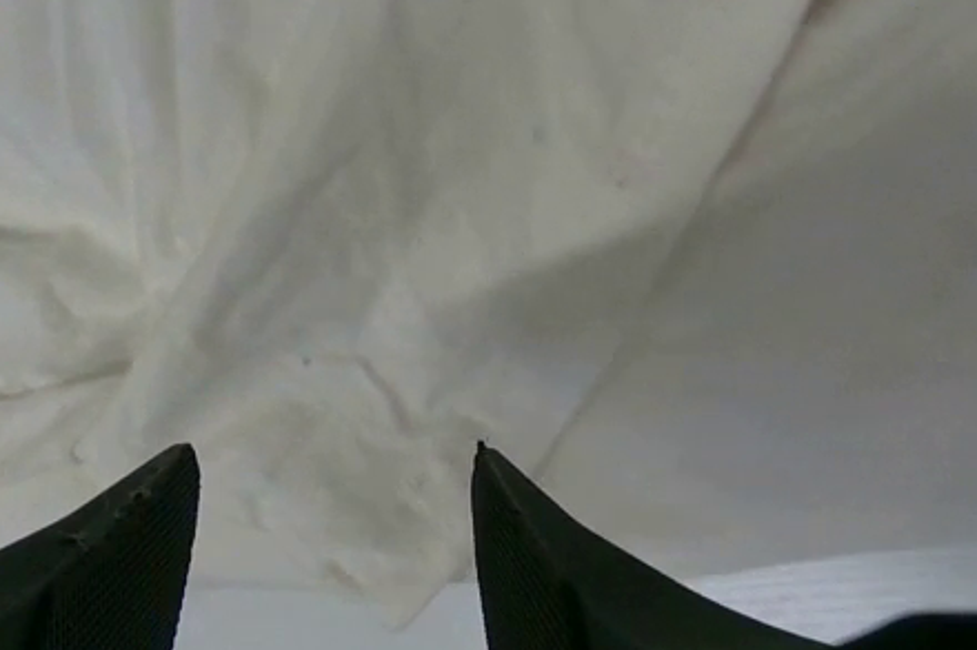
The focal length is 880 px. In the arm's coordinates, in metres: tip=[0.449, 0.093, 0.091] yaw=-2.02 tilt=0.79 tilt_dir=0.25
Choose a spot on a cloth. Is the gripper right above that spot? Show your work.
Cloth: pixel (616, 156)
Going straight down, the gripper lands at: (499, 367)
Gap right in the picture ≈ 0.023 m
Gap up in the picture ≈ 0.049 m
Picture right, in the arm's axes = (cos(yaw), sin(yaw)) = (cos(-2.02), sin(-2.02)) = (-0.434, -0.901)
Picture up, in the arm's axes = (-sin(yaw), cos(yaw)) = (0.901, -0.434)
Move = gap right × picture right + gap up × picture up = 0.023 × (-0.434, -0.901) + 0.049 × (0.901, -0.434) = (0.034, -0.042) m
Goal = tip + move = (0.449, 0.093) + (0.034, -0.042) = (0.483, 0.051) m
Distance to move = √(0.034² + (-0.042)²) = 0.054 m
Lined up (within 0.02 m)? 0.054 ≥ 0.02, so no
